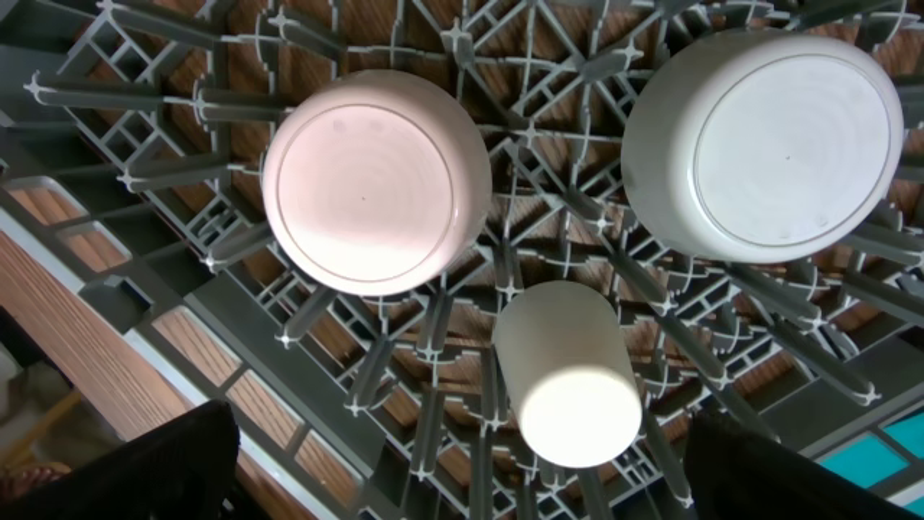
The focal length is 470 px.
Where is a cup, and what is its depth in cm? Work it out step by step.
Location: (377, 166)
Opposite edges: (296, 263), (456, 103)
Apparent size = sqrt((456 - 296)^2 + (263 - 103)^2) = 226 px
Real size ≈ 10.8 cm
Depth = focal length * real size / apparent size = 470 * 10.8 / 226 = 22.5 cm
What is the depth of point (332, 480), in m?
0.295
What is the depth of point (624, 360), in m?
0.226
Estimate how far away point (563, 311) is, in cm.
24.9
